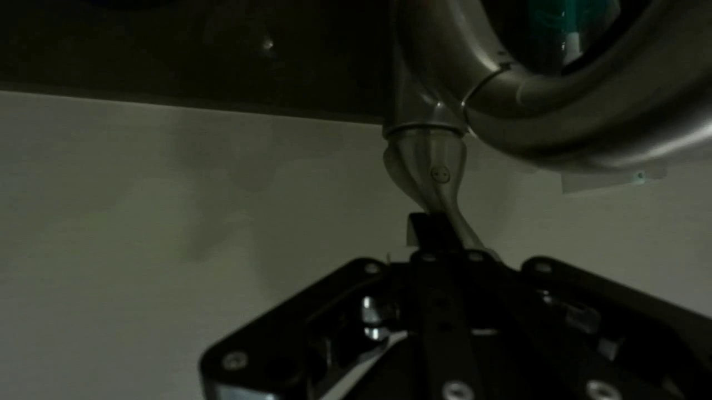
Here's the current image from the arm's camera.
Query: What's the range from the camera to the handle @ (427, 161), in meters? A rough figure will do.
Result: 0.22 m.
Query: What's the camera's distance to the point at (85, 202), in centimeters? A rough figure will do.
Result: 31 cm.
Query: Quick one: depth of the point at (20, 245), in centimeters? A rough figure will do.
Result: 30 cm.
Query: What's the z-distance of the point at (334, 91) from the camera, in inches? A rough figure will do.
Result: 13 in.
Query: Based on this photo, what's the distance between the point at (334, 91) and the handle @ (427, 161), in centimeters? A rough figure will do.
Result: 14 cm.
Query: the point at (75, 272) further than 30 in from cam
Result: No.
